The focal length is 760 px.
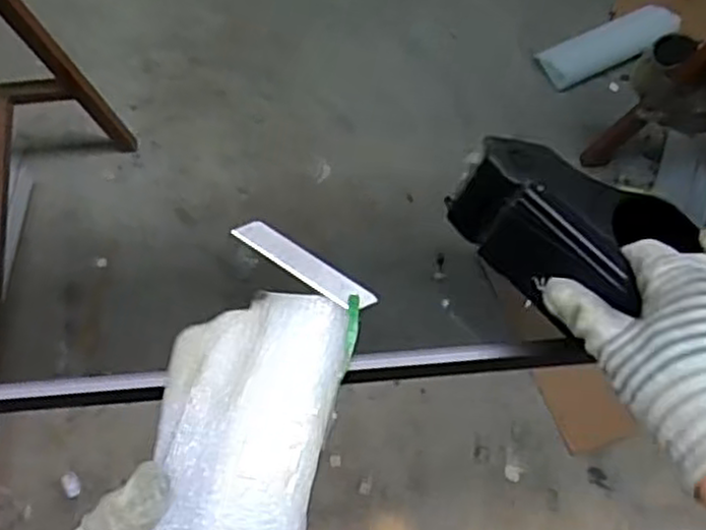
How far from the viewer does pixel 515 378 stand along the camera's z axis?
4.532 feet

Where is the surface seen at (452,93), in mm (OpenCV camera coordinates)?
(218, -379, 1693)

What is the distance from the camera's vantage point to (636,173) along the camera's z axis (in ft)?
4.934

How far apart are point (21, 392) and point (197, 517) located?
23.1cm

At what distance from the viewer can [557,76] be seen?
1.635 meters

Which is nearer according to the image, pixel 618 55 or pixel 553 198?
pixel 553 198

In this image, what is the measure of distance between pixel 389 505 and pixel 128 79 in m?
1.028

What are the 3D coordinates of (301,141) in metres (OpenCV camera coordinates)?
(-0.110, -0.258, 1.593)

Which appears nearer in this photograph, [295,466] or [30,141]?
[295,466]

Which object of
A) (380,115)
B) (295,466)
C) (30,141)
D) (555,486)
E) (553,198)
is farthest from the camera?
(380,115)

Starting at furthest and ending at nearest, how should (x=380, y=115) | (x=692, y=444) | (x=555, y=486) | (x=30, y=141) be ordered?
(x=380, y=115), (x=30, y=141), (x=555, y=486), (x=692, y=444)

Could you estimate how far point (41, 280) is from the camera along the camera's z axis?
1.412 meters

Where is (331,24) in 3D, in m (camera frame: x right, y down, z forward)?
(-0.050, -0.553, 1.754)

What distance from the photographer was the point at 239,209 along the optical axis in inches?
56.34

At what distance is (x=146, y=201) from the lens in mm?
1528

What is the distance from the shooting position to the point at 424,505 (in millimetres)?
1310

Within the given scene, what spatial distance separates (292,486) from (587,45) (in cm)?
155.3

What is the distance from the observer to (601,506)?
1.303m

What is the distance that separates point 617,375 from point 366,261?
1.021 metres

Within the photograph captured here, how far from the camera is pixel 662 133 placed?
1.568 meters

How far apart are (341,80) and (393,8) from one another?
9.08 inches

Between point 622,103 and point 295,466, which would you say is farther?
point 622,103

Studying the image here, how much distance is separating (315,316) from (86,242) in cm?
127.2
